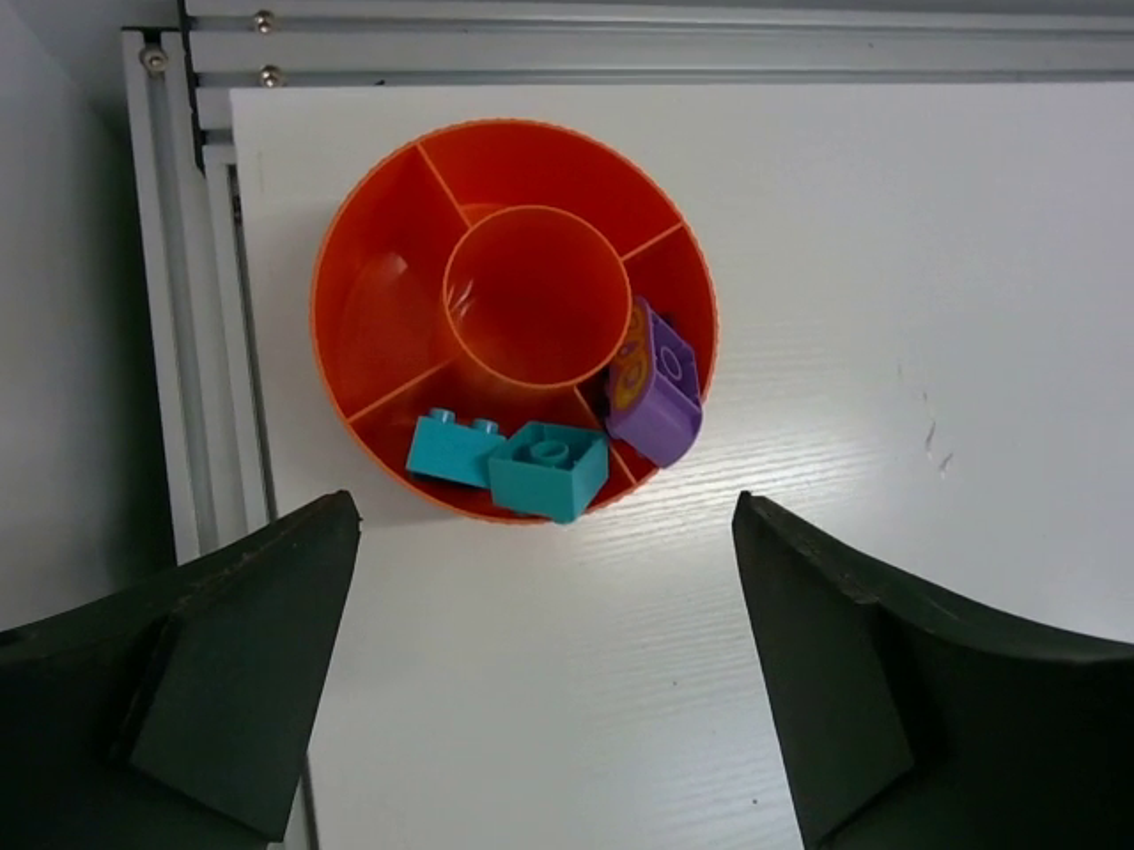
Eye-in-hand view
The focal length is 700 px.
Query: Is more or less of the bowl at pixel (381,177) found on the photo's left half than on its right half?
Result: more
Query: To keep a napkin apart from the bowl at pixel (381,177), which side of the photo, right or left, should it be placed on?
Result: right
